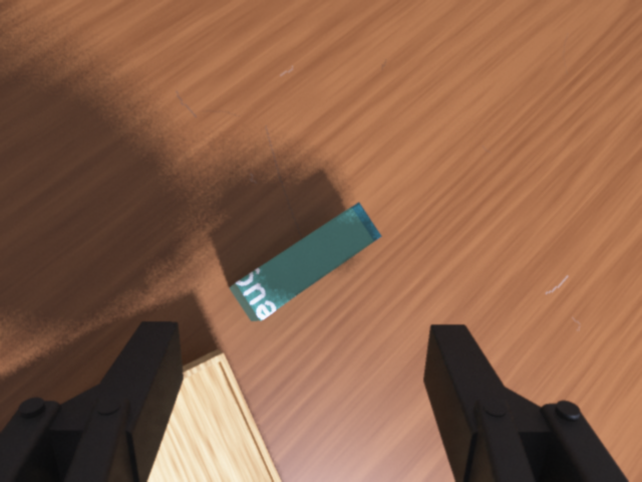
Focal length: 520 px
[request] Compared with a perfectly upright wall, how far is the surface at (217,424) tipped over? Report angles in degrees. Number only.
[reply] 90
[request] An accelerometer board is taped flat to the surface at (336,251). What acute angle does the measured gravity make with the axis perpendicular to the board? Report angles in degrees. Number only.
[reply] 0
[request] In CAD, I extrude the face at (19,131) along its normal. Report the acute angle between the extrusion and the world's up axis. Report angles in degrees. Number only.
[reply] 0
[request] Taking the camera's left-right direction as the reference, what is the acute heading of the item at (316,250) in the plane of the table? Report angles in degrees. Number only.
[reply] 35
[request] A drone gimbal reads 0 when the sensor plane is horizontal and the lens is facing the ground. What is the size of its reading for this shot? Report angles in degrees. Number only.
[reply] 18
